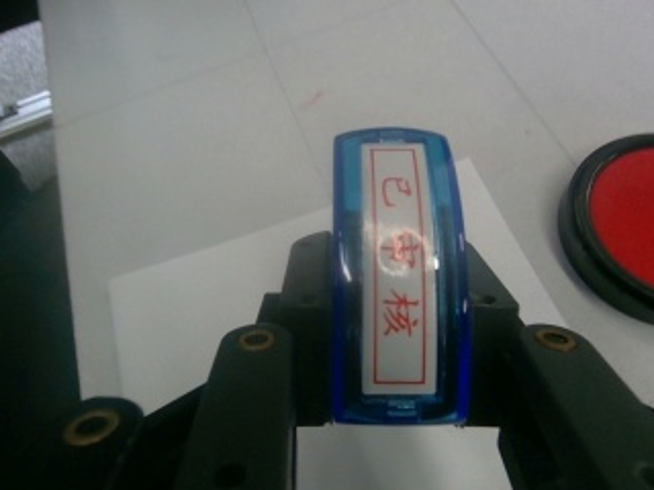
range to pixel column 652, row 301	13.2 cm
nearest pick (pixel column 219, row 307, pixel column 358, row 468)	pixel column 358, row 468
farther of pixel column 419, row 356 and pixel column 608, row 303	pixel column 608, row 303
